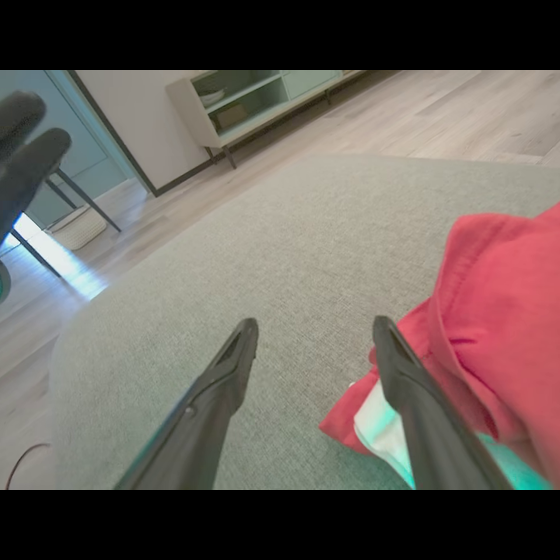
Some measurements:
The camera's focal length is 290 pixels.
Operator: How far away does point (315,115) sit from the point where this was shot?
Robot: 2.101 m
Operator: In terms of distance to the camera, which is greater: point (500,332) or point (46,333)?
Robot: point (46,333)
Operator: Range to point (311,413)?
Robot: 0.140 m
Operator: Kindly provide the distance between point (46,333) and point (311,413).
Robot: 1.530 m
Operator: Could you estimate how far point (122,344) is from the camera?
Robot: 0.270 m
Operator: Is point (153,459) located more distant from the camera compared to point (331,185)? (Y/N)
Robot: N
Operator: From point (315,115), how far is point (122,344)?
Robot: 2.237 m
